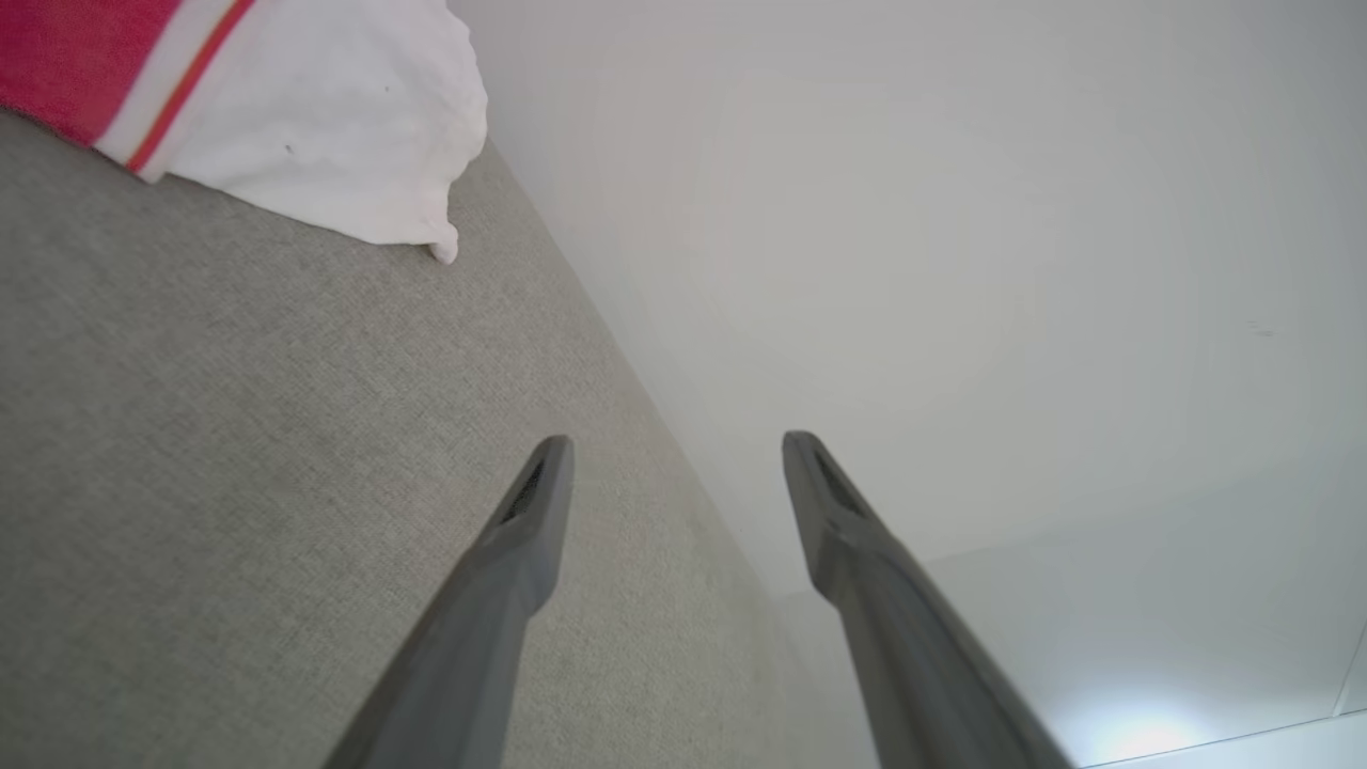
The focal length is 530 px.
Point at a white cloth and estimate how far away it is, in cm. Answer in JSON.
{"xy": [339, 129], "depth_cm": 19.8}
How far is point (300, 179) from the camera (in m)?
0.190
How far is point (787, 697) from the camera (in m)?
0.498
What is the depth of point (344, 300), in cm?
20.0
